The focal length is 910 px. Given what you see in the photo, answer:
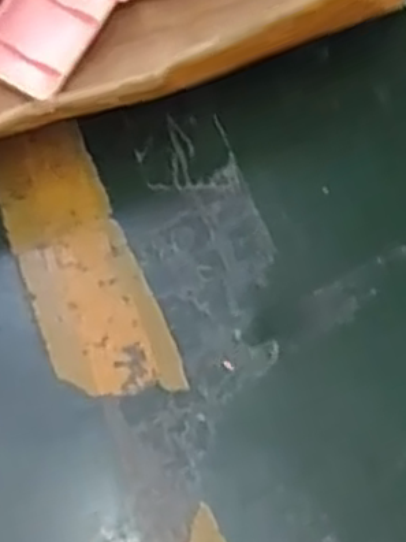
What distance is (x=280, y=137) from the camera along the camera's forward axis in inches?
17.85

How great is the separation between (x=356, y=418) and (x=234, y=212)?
11.7cm

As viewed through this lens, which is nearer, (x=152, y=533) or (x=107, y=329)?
(x=152, y=533)

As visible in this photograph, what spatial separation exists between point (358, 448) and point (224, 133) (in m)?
0.176

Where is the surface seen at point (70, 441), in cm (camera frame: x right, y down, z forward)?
(-5.3, 6.8, 38.0)

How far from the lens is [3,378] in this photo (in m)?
0.396

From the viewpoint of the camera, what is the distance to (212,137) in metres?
0.459

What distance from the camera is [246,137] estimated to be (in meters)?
0.455

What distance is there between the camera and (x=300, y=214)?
0.430 metres

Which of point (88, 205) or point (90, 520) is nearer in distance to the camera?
point (90, 520)

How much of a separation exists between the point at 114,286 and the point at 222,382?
0.068 m

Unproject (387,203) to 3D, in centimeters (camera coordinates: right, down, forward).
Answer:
(8.8, -3.2, 42.7)

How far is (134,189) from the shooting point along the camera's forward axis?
44.4 cm

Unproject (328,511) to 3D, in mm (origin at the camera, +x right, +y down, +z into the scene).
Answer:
(49, 92, 353)

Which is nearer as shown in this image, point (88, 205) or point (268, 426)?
point (268, 426)

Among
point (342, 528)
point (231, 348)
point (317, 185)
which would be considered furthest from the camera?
point (317, 185)

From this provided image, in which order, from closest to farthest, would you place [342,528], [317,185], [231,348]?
[342,528] < [231,348] < [317,185]

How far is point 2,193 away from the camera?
1.456 ft

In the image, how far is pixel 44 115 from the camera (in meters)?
0.407

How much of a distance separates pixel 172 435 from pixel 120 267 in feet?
0.273

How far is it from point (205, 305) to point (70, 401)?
0.227ft

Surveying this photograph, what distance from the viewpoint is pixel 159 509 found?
36.0 cm

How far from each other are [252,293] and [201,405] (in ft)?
0.189
